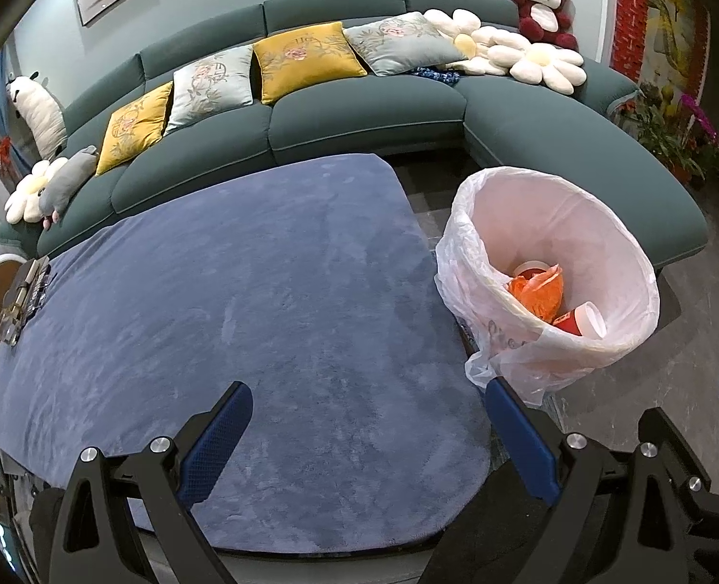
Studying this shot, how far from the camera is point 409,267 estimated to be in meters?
0.348

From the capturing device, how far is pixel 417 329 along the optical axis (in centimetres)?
29.9

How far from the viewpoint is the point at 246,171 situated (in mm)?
917

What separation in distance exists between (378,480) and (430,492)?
47 mm

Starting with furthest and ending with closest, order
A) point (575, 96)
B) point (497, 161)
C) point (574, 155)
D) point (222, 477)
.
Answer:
1. point (575, 96)
2. point (497, 161)
3. point (574, 155)
4. point (222, 477)

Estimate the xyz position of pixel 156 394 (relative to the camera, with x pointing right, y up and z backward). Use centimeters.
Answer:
(-24.7, -12.2, -28.1)

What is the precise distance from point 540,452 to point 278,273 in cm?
34.7

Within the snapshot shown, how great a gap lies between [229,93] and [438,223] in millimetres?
1005

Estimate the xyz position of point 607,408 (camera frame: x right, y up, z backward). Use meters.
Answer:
(0.686, -0.322, -0.559)

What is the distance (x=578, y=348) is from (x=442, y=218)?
931 millimetres

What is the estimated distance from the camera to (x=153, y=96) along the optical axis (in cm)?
93.5

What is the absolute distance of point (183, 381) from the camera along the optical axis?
0.950 feet

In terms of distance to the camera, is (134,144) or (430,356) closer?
(430,356)

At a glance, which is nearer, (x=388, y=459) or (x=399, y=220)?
(x=388, y=459)

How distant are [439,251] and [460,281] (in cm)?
5.8

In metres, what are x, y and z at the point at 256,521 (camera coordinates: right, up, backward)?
(-0.096, -0.210, -0.199)

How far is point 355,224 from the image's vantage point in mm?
403

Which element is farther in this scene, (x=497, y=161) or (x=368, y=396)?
(x=497, y=161)

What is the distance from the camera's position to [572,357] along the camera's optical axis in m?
0.185

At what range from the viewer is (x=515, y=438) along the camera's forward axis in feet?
0.256

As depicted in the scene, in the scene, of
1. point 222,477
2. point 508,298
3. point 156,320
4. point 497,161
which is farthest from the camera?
point 497,161

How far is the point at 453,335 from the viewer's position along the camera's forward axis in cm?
29.0

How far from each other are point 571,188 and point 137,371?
0.613 metres
